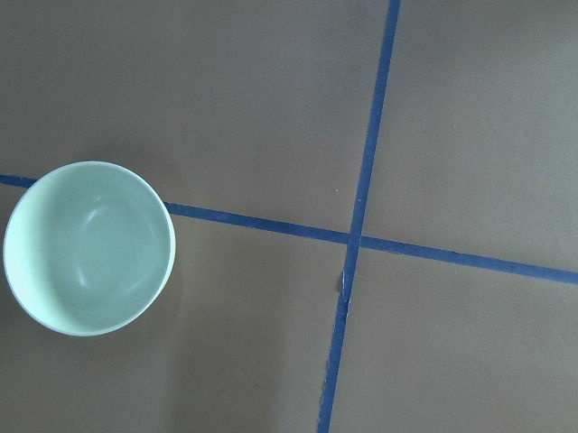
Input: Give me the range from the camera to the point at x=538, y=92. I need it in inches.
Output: approximately 14.9 in
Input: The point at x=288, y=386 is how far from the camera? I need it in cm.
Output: approximately 36.1 cm
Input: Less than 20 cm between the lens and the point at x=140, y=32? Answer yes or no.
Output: no
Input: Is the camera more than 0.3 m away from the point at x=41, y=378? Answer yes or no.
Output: yes
